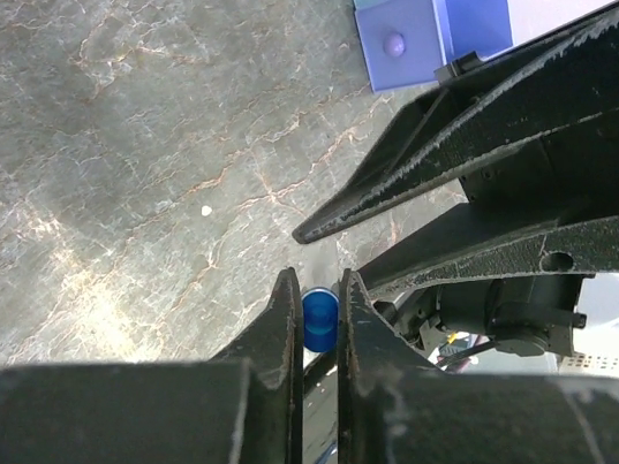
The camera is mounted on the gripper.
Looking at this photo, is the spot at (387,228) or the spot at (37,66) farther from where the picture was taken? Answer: spot at (387,228)
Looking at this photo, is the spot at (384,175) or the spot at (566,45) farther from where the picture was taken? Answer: spot at (384,175)
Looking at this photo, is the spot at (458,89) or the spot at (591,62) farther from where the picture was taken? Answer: spot at (458,89)
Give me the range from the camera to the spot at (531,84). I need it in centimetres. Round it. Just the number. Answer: 12
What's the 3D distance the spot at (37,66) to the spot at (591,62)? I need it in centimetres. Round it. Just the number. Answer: 24
